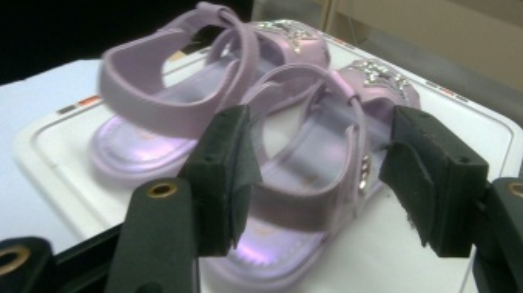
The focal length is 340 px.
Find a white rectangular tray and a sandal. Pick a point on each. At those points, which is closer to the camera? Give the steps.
White rectangular tray: at (375, 259), depth ≈ 15.8 cm
Sandal: at (144, 142), depth ≈ 18.3 cm
Compare the depths: 15.8 < 18.3
Closer to the camera: white rectangular tray
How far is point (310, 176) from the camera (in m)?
0.190
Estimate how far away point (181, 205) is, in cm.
6.2
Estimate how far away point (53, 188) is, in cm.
16.4
